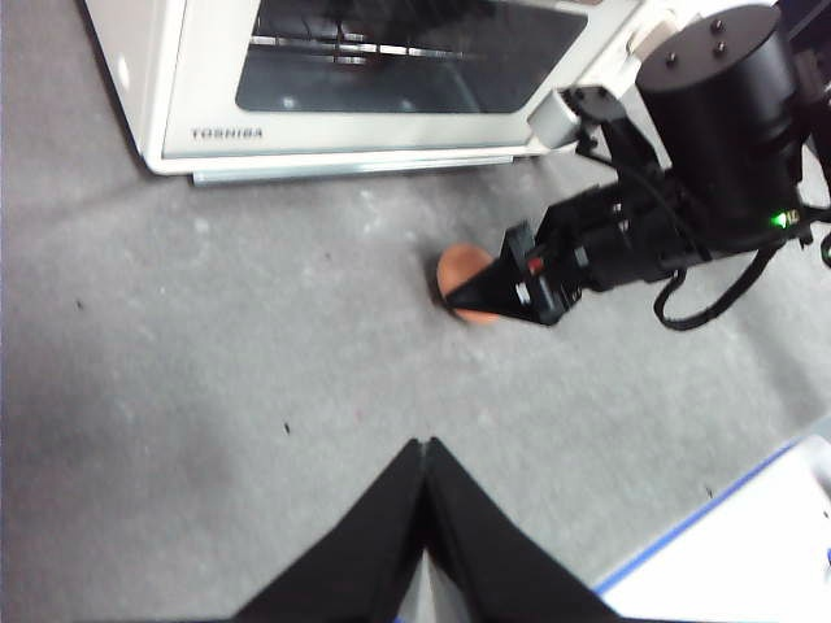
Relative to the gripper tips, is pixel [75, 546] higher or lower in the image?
Lower
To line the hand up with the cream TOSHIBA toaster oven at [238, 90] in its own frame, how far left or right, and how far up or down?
Left by 99 mm and up by 71 mm
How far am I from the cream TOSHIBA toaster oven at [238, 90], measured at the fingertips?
~257 mm
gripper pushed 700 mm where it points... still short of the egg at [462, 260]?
No
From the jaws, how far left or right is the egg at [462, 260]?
Right by 27 mm
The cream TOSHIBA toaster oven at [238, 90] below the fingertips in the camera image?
No
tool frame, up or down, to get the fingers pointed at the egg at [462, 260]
Down
